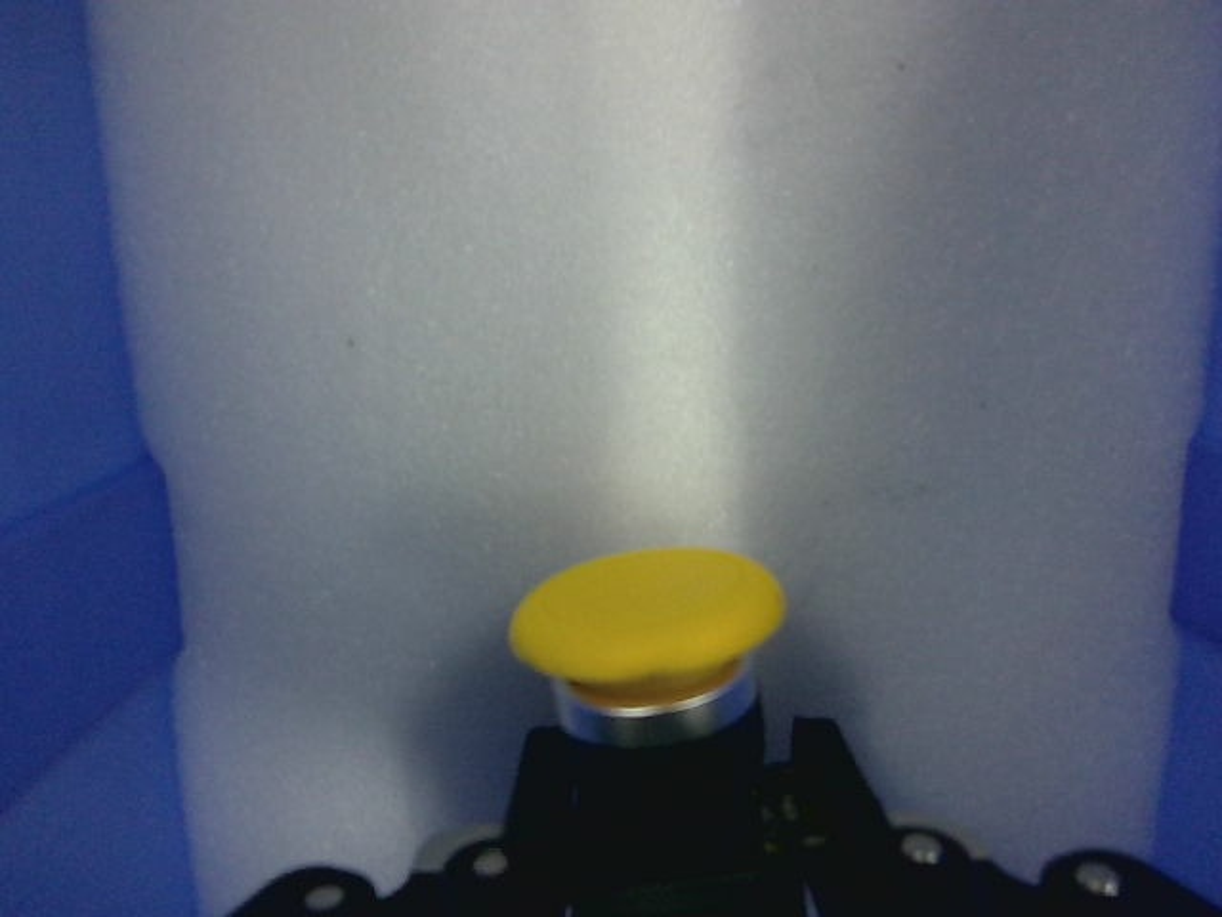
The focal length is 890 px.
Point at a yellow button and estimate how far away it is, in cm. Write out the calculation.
Pixel: (646, 625)
Opposite edges: (512, 624), (779, 624)
Span in pixels = 779 - 512 = 267 px
Actual span: about 4.0 cm
Distance = focal length * actual span / span in pixels = 890 * 4.0 / 267 = 13.3 cm
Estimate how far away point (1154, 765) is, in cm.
16.1
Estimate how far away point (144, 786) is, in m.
0.143
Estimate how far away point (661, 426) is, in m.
0.146
